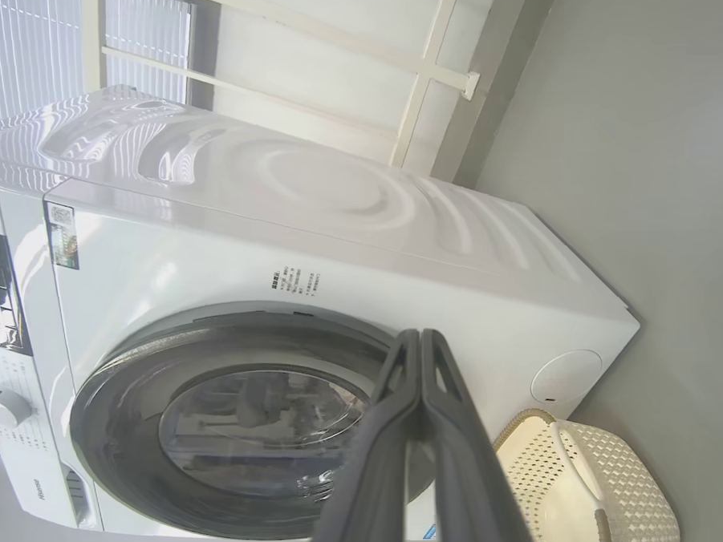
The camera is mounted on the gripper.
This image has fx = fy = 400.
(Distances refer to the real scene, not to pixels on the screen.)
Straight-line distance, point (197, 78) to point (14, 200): 107.6 cm.
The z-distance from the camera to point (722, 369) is 40.6 cm.
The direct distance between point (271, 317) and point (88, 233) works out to 19.3 cm.
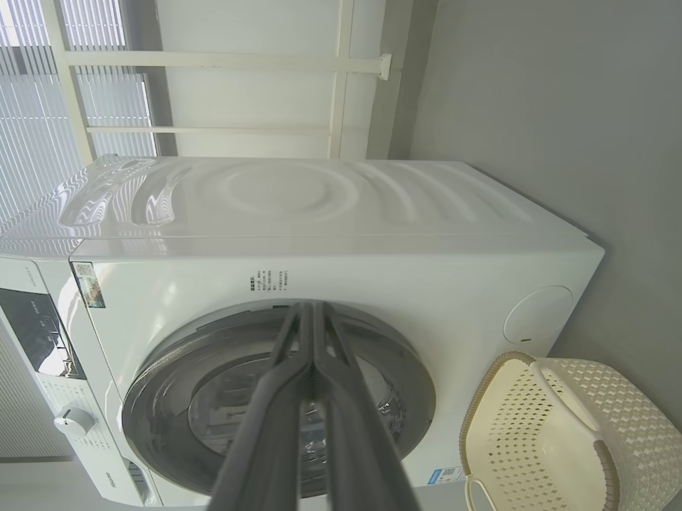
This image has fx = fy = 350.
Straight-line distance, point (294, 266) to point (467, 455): 50.3 cm.
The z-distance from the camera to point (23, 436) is 189.3 cm.
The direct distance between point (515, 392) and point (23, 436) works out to 279.9 cm.
